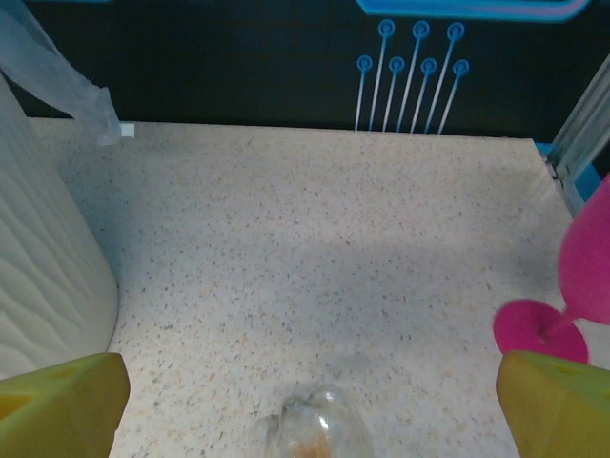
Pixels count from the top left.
Estimate how far from the lens the pink cup near column 572, row 277 is. [centimeters]
23.2

Estimate how far from the lens the surface at column 303, row 144 is. [centimeters]
46.5

Estimate how far from the lens the surface at column 313, row 70 is. [centimeters]
43.5

Estimate how far from the lens the surface at column 230, row 432 is. [centimeters]
26.3

Estimate how far from the lens the surface at column 542, row 193 is. [centimeters]
41.8

Estimate how far from the lens the surface at column 96, row 261 is. [centimeters]
29.1

How far away from the viewer does the surface at column 153, row 374 sit (centimeters)?
28.8

